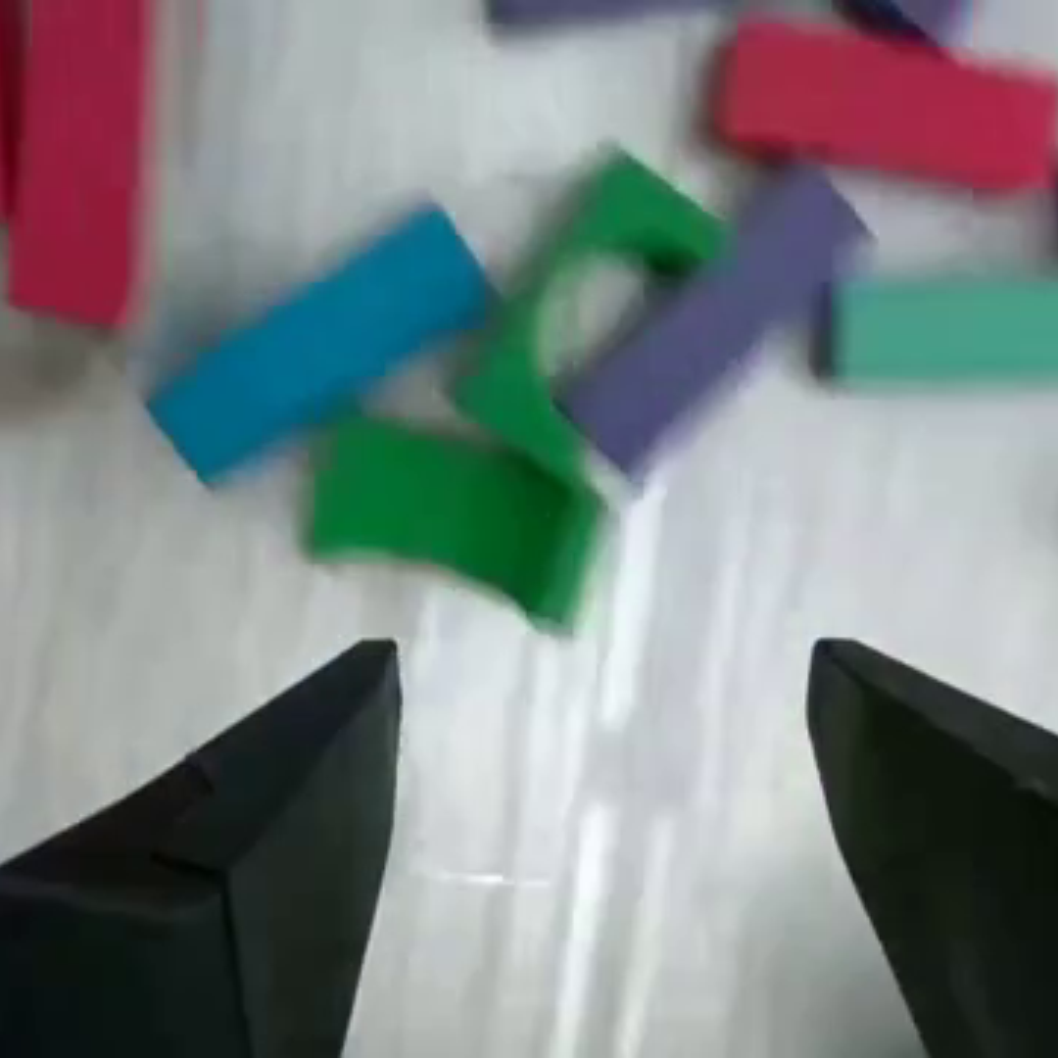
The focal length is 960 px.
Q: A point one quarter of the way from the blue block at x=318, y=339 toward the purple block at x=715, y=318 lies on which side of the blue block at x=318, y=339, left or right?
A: Right.
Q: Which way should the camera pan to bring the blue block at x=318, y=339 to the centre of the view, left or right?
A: Left.
